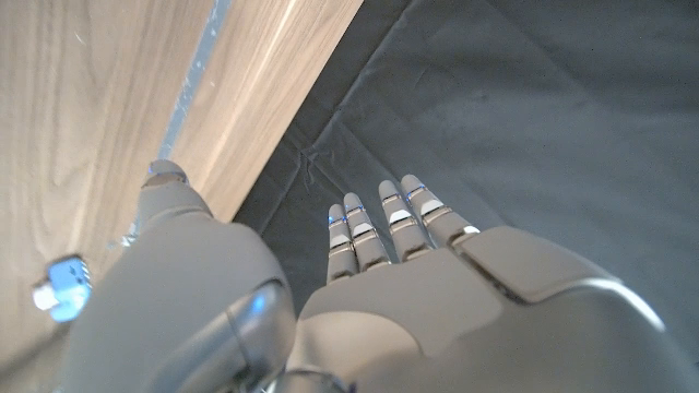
What's the camera's distance to the surface at 447,167?
[A] 462 millimetres [B] 759 millimetres [C] 1248 millimetres
A
Does the surface at 62,71 or the surface at 85,252 sit farther from the camera?
[A] the surface at 62,71 [B] the surface at 85,252
B
Distance between the surface at 333,30 and the surface at 62,71 please
[A] 378 millimetres [B] 36 millimetres [C] 172 millimetres [D] 79 millimetres
A
Tell me which of the surface at 76,139 and the surface at 333,30 sits nearer to the lens.
[A] the surface at 333,30 [B] the surface at 76,139
B
What distance is the surface at 418,133 from the camera at?
[A] 227 millimetres [B] 467 millimetres
B
Looking at this photo, what's the depth of the surface at 526,143?
[A] 709 millimetres [B] 411 millimetres [C] 238 millimetres [D] 138 millimetres
B
